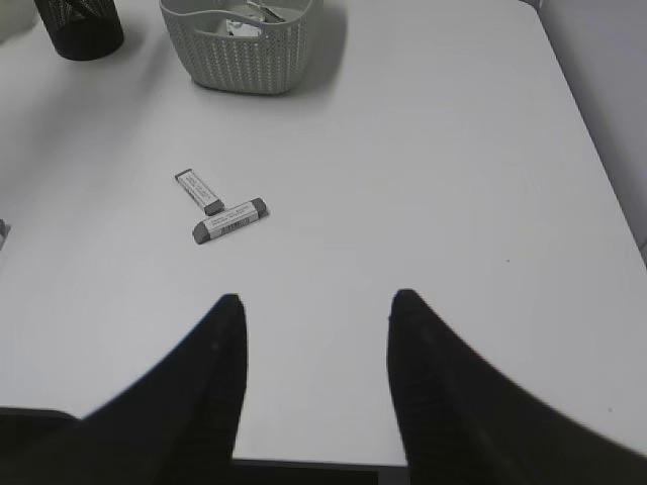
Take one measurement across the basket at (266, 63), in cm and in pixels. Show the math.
Physical size ≈ 13.7 cm
Edge pixels: (175, 47), (312, 47)
Size in the image = 312 - 175 = 137 px
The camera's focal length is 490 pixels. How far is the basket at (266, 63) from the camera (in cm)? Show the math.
Depth = focal length * physical size / size in the image = 490 * 13.7 / 137 = 49.0 cm
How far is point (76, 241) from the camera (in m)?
0.408
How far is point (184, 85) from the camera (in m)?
0.536
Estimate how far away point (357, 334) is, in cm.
36.3
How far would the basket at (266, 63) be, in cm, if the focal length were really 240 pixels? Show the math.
Depth = focal length * physical size / size in the image = 240 * 13.7 / 137 = 24.0 cm
